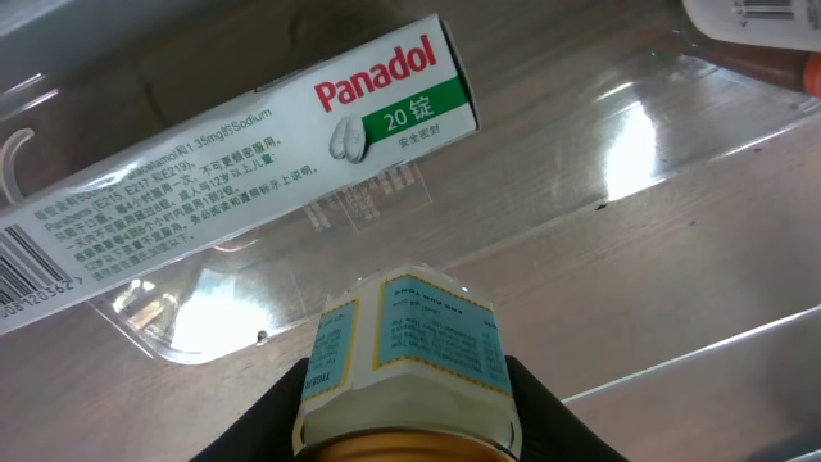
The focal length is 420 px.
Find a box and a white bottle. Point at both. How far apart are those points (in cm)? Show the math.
Box: pixel (240, 166), depth ≈ 8.1 cm
White bottle: pixel (765, 23), depth ≈ 9.7 cm
Difference across the image ≈ 12.2 cm
Depth difference = 9.7 - 8.1 = 1.6 cm
Total distance = √(difference across the image² + depth difference²) = √(12.2² + 1.6²) = 12.3 cm
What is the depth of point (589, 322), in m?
0.20
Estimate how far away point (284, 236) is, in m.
0.15
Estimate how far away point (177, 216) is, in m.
0.09
